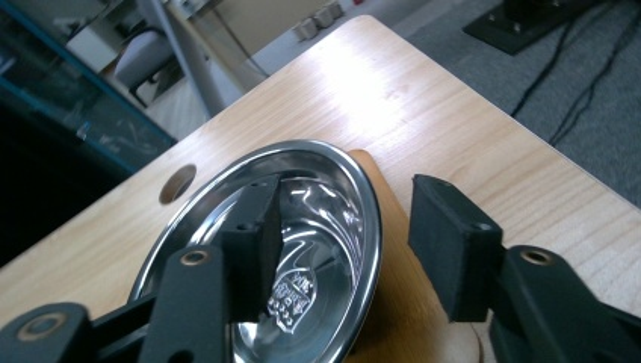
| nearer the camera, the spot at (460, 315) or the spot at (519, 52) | The spot at (460, 315). |
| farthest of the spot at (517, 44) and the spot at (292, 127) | The spot at (517, 44). |
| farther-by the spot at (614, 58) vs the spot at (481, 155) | 760 millimetres. |
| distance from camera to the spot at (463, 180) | 164 millimetres. |
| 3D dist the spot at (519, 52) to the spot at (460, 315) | 1324 millimetres. |
